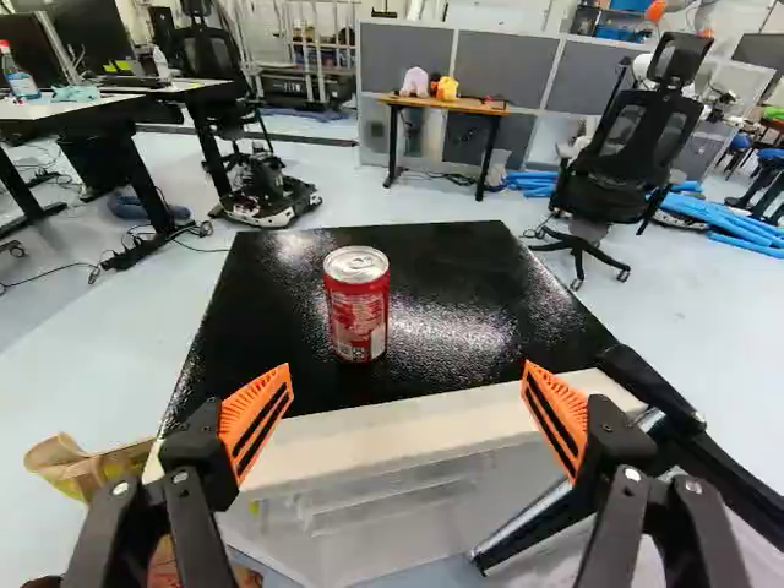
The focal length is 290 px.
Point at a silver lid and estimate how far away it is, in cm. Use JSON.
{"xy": [358, 263], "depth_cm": 25.3}
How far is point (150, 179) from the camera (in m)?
1.616
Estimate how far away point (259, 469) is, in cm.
21.7
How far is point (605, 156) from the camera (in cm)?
150.1
